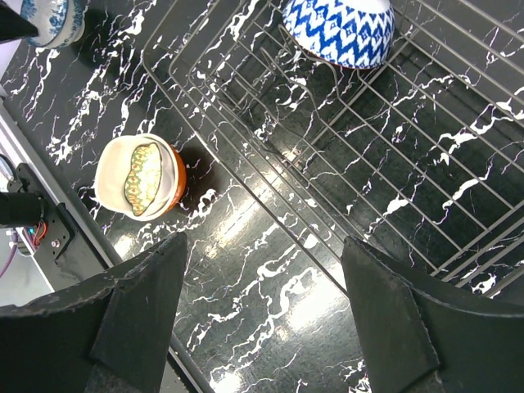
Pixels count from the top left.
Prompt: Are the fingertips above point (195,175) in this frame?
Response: no

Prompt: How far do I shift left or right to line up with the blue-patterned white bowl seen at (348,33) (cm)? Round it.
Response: right 8 cm

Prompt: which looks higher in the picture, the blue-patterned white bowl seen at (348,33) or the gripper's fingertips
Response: the blue-patterned white bowl seen at (348,33)

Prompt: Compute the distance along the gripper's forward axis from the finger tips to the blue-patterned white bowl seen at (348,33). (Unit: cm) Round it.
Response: 21 cm

